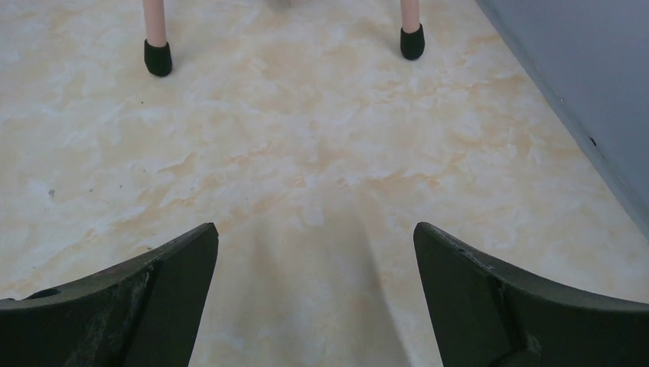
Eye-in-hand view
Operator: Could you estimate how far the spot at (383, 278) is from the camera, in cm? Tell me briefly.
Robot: 20.2 centimeters, roughly.
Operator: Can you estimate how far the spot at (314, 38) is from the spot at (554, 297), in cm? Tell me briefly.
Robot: Around 27.9 centimeters, point to point.
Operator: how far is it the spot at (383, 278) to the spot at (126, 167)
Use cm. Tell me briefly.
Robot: Around 19.1 centimeters, point to point.
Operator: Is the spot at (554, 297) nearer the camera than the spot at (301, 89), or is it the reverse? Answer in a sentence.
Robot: I'd say the spot at (554, 297).
